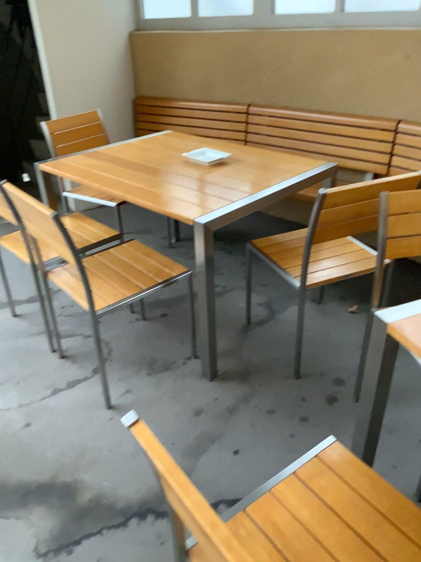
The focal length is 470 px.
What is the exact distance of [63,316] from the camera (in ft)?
8.07

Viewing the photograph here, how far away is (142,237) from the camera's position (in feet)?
10.5

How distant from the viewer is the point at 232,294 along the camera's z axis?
8.56 feet

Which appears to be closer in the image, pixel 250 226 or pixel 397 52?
pixel 397 52

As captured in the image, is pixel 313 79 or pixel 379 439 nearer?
pixel 379 439

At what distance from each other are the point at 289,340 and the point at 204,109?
205 centimetres

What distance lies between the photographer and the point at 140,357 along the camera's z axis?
2.12 metres

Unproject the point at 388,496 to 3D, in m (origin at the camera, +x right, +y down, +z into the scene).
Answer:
(0.38, 0.47, 1.00)

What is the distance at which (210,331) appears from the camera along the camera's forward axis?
191 centimetres

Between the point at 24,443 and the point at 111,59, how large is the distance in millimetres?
2889

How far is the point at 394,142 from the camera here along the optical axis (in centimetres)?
266

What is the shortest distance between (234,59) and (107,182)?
1734 mm

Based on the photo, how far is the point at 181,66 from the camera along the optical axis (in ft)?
11.6

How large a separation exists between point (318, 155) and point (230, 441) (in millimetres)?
1957

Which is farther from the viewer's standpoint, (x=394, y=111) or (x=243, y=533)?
(x=394, y=111)

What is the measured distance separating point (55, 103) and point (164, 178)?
1.74m

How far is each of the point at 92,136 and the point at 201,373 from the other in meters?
1.68

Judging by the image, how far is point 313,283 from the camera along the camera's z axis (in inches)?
73.0

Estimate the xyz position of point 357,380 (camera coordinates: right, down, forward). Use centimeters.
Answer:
(61, 43, 193)

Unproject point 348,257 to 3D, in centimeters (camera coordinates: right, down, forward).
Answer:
(58, -7, 193)

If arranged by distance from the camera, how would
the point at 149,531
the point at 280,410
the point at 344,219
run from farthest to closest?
the point at 280,410
the point at 344,219
the point at 149,531

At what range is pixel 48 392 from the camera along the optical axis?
76.8 inches

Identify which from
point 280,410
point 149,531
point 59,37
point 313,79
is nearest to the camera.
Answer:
point 149,531
